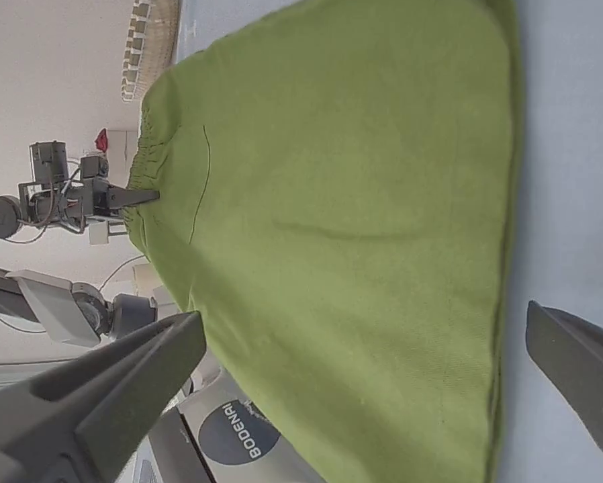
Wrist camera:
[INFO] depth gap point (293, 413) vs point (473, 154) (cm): 10.6
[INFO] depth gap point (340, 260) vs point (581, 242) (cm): 8.2
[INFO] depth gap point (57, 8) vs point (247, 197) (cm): 186.9
